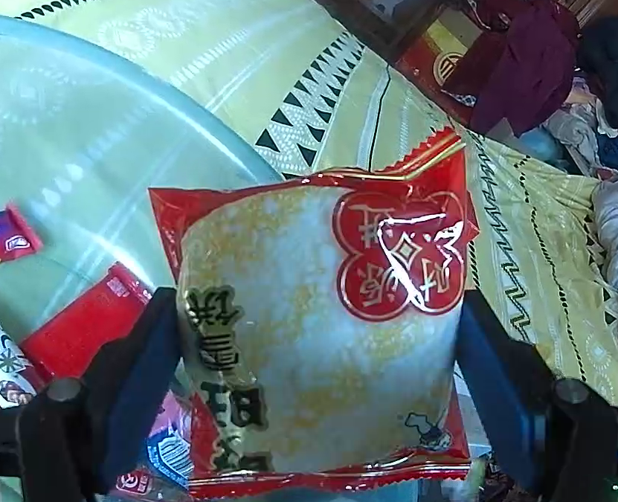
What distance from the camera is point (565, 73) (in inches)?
60.29

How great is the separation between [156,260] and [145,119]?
0.113m

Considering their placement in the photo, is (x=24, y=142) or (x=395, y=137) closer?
(x=24, y=142)

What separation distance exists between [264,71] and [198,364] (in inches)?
25.19

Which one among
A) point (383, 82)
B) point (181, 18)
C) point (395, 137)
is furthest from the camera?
point (383, 82)

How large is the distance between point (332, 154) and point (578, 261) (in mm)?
951

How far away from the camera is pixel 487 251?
83.4 centimetres

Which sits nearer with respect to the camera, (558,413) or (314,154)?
(558,413)

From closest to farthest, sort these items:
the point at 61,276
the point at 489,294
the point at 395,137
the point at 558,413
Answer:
the point at 558,413
the point at 61,276
the point at 489,294
the point at 395,137

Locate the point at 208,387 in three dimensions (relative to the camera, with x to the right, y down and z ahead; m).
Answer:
(-0.023, 0.033, 0.103)

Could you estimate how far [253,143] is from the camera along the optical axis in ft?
1.760

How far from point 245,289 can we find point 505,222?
3.439 feet

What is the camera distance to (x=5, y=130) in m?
0.290

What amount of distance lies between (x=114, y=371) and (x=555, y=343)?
2.884 feet

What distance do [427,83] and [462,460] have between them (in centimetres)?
179.4

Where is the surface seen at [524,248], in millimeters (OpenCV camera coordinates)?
(508, 5, 996)

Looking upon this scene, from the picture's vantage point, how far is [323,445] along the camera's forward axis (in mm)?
102

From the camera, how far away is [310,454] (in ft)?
0.335

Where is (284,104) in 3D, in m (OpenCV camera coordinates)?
(-0.036, -0.213, 0.641)

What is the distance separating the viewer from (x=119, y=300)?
280 millimetres

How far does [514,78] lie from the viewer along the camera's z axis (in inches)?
60.68

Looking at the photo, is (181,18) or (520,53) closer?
(181,18)

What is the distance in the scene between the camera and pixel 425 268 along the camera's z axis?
0.337 ft
